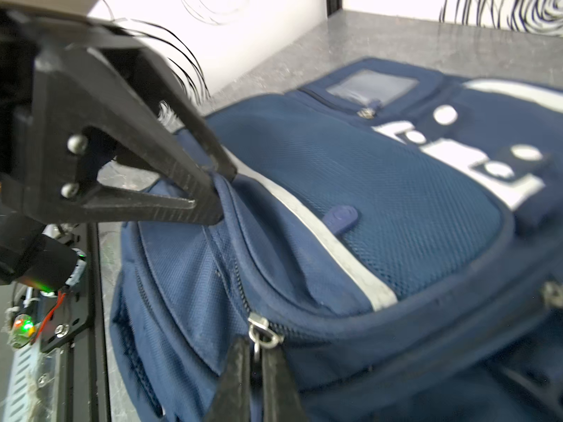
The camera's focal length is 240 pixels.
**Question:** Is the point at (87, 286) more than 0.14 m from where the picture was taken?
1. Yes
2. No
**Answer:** 1

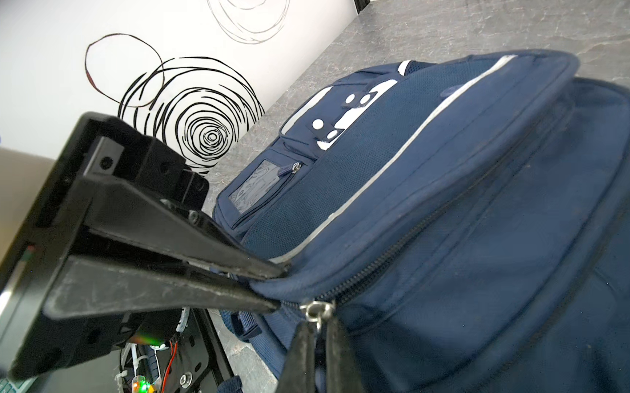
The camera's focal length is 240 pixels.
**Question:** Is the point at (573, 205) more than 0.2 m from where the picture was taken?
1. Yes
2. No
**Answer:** 2

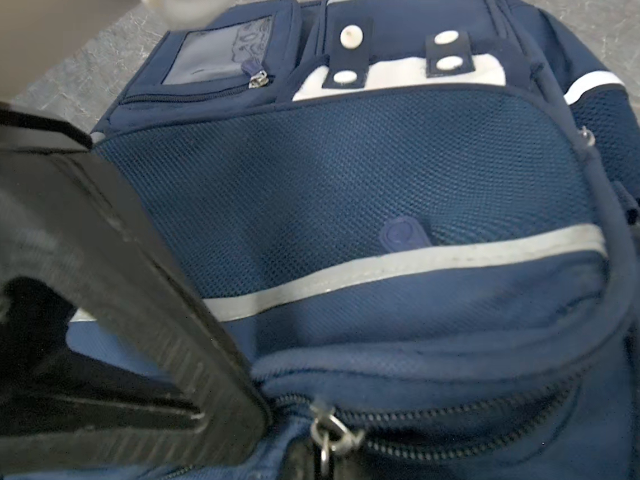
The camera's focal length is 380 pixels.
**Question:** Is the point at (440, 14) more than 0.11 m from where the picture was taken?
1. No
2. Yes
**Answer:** 2

